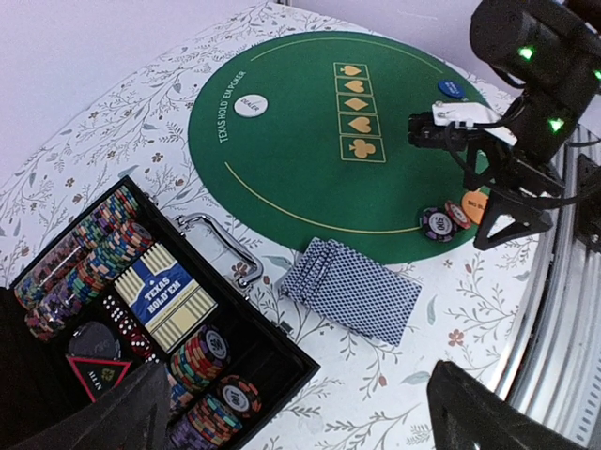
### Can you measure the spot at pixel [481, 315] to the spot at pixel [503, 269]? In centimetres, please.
6.6

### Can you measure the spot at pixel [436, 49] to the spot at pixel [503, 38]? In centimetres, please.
49.2

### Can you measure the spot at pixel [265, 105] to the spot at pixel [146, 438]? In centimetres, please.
42.6

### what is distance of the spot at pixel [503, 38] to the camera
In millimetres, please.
158

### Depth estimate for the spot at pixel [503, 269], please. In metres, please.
0.311

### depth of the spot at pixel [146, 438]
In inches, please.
3.0

